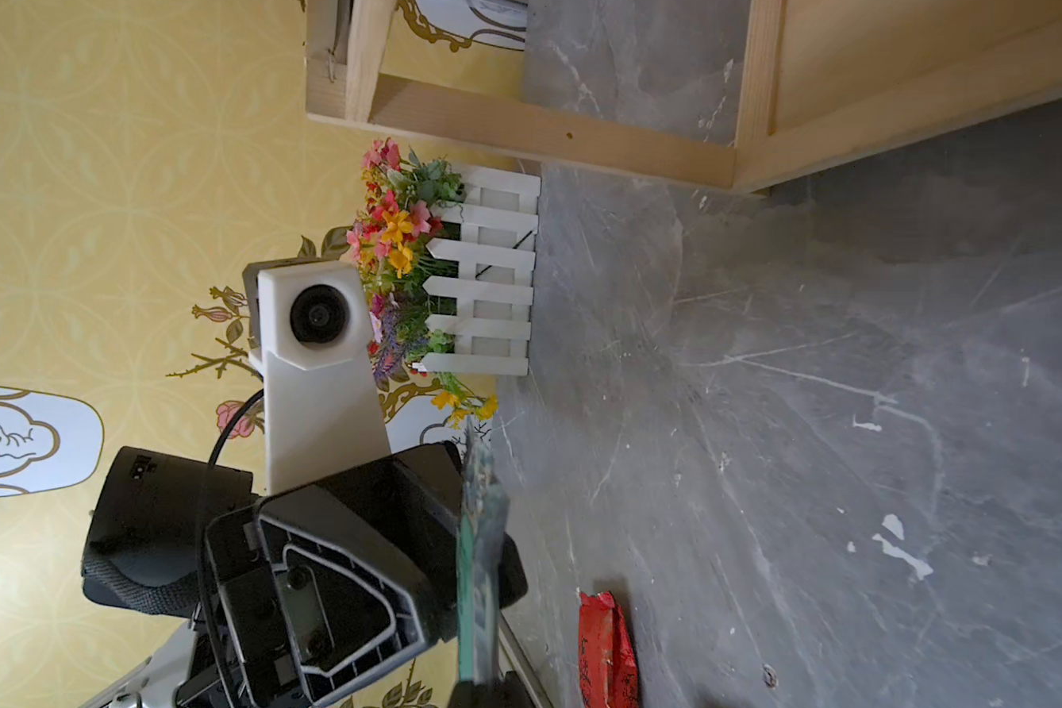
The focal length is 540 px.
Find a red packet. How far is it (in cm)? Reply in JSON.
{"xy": [606, 656], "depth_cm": 37.9}
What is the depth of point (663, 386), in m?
0.359
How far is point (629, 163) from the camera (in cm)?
25.8
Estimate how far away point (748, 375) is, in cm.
29.1
